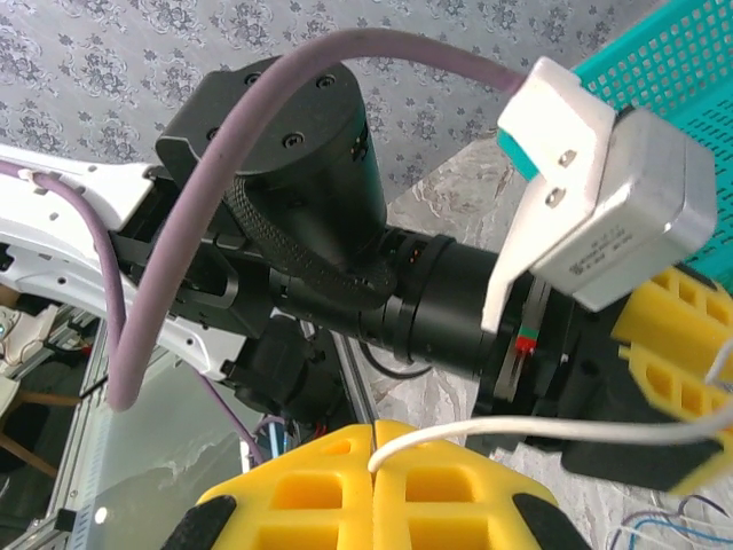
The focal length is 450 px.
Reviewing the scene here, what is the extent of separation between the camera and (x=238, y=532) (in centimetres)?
5.6

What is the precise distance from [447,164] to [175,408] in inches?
21.62

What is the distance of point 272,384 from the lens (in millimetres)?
417

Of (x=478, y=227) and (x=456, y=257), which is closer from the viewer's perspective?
(x=456, y=257)

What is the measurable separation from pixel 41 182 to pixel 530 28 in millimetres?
647

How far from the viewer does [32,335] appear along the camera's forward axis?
45.15 inches

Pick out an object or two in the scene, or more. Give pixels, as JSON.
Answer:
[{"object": "whitish-cream cable", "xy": [550, 426]}]

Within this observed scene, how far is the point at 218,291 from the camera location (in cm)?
21.0

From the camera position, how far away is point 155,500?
591mm

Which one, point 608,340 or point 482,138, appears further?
point 482,138

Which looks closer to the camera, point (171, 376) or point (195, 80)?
point (195, 80)

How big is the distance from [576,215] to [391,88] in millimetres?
584

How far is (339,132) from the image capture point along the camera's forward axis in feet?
0.42

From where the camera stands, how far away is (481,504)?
6.1 centimetres

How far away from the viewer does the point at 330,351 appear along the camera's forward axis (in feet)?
1.85

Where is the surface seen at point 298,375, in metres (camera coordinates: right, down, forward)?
(-0.069, 0.099, 0.445)

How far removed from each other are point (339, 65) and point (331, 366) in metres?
0.44

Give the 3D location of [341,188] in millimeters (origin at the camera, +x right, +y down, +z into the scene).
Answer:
(-8, -27, 140)
